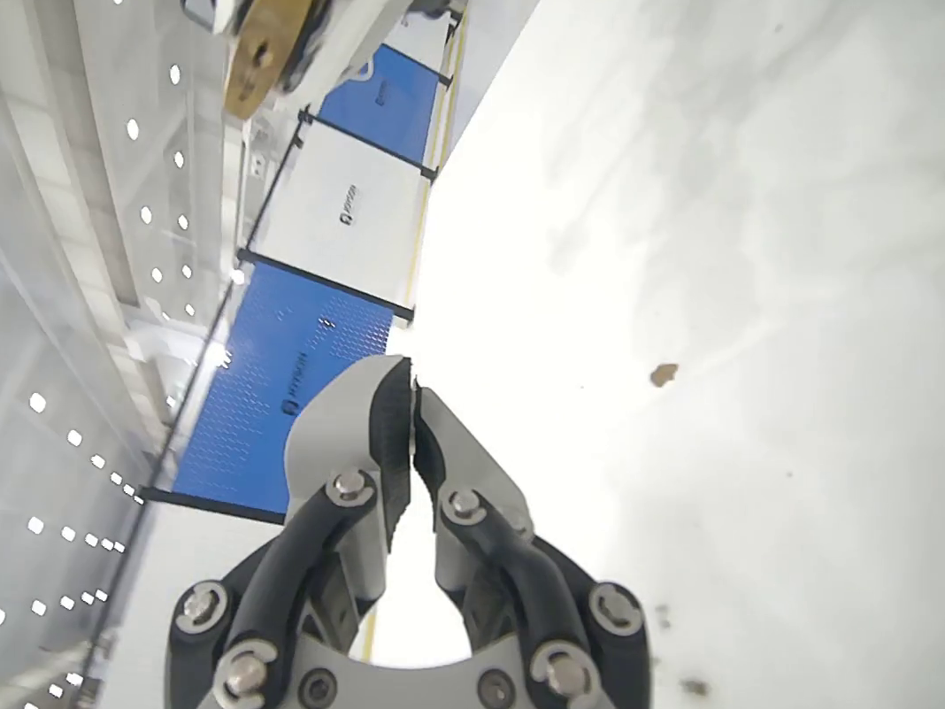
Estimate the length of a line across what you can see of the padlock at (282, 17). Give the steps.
True span ≈ 1.3 cm
Opposite edges: (252, 4), (305, 28)
Apparent span = √((305 - 252)² + (28 - 4)²) = 58 px
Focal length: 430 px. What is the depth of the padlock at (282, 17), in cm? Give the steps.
Distance = focal length × true span / apparent span = 430 × 1.3 / 58 = 9.6 cm
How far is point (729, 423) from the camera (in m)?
0.16
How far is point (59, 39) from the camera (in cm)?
285.2
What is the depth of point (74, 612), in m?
4.50
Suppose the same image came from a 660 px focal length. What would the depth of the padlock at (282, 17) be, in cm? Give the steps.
Distance = focal length × true span / apparent span = 660 × 1.3 / 58 = 14.8 cm
